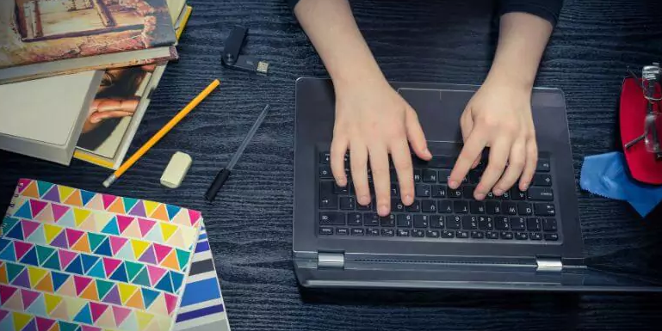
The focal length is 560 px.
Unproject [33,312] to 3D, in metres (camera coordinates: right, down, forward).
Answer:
(-0.38, 0.19, 0.73)

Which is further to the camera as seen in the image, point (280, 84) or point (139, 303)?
point (280, 84)

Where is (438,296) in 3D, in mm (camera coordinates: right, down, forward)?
(151, 184, 789)

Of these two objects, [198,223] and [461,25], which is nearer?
[198,223]

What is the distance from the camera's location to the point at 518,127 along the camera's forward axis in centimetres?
83

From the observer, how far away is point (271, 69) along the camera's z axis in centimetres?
89

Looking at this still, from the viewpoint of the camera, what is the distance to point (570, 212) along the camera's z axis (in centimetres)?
80

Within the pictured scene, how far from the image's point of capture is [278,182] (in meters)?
0.82

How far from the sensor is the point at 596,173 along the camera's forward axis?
0.84 metres

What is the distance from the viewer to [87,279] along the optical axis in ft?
2.44

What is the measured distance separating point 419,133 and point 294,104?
0.20m

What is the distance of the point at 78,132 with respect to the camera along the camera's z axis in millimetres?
794

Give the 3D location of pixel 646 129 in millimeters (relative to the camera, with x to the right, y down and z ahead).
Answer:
(468, -54, 834)

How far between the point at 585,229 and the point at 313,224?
40cm

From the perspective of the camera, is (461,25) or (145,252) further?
(461,25)

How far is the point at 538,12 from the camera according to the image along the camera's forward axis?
886mm

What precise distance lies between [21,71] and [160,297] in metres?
0.36

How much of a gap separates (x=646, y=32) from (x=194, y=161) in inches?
30.2

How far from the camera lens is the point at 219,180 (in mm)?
809

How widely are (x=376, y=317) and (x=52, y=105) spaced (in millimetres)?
533

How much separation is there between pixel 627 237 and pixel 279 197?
1.68 ft
